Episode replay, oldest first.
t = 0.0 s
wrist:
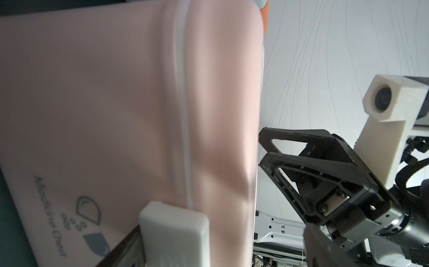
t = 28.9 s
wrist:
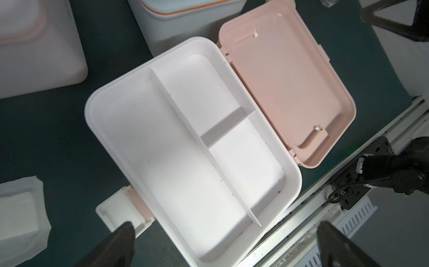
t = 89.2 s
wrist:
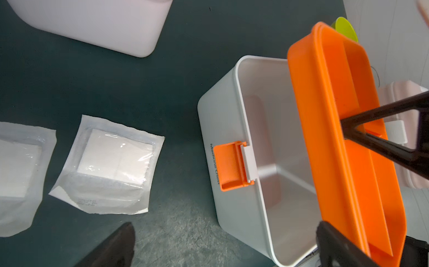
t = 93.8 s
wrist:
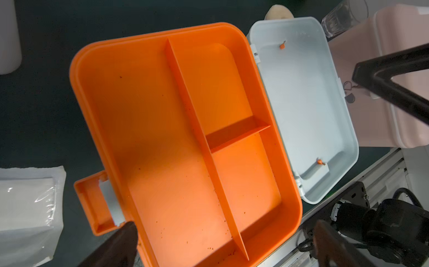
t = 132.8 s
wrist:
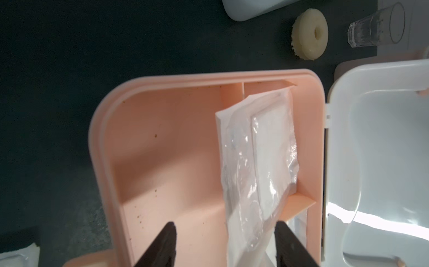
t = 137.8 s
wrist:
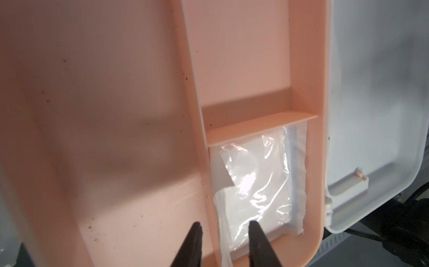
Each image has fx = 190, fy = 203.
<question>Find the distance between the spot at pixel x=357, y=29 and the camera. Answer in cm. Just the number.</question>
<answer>12.6</answer>
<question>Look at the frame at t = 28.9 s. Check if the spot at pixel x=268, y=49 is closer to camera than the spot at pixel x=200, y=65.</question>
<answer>no</answer>
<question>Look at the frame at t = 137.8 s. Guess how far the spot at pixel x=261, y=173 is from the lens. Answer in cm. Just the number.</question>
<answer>13.0</answer>
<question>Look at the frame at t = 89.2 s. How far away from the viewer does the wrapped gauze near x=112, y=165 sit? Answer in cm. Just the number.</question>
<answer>23.7</answer>
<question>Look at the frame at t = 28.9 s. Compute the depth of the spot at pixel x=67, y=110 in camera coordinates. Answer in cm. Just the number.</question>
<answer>29.1</answer>
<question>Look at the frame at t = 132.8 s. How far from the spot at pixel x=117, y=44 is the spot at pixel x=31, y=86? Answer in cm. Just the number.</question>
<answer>7.5</answer>
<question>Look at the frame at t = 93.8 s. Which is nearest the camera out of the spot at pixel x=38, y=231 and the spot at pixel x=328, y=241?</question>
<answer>spot at pixel x=328, y=241</answer>
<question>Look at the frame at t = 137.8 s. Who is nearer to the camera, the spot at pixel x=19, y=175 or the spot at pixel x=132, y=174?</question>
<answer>spot at pixel x=19, y=175</answer>
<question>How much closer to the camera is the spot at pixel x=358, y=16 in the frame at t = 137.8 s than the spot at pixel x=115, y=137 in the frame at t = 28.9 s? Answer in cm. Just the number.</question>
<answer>7.3</answer>
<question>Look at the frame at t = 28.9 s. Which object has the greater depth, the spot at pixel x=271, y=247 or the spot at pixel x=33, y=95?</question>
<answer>spot at pixel x=271, y=247</answer>
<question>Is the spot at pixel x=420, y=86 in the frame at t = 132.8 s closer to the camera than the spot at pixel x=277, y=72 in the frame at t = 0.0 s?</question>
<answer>yes</answer>
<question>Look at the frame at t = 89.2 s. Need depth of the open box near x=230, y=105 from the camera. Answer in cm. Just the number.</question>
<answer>21.3</answer>
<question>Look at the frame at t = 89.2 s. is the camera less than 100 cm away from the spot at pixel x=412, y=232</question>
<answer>yes</answer>
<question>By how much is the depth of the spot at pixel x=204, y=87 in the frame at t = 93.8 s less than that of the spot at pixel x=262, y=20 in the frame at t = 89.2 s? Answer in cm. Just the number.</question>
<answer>22.2</answer>
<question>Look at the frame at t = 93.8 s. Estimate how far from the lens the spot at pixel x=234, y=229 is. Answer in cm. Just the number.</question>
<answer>17.7</answer>
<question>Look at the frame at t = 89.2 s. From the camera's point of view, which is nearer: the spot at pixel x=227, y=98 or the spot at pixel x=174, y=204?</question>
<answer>spot at pixel x=227, y=98</answer>
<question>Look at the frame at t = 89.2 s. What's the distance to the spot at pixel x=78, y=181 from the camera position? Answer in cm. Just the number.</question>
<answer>22.1</answer>
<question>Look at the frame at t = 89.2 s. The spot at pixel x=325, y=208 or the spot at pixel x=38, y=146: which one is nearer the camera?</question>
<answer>spot at pixel x=325, y=208</answer>
